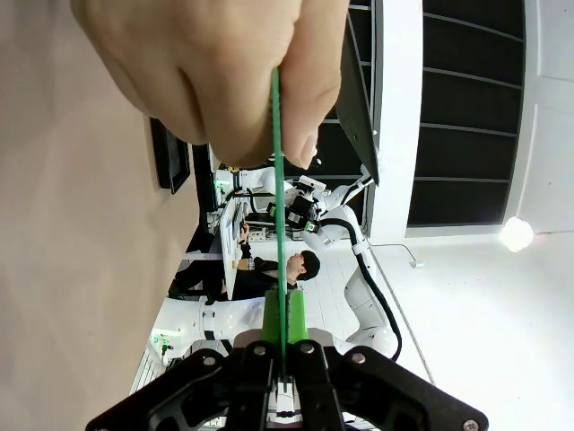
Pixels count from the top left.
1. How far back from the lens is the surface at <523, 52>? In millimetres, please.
Roughly 3833mm.
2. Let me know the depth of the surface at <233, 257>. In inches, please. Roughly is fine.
Estimated at 87in.
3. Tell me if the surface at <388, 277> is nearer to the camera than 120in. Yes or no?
no
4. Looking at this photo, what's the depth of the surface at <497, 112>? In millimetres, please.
The depth is 4374mm.
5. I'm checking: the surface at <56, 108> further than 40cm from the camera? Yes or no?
no
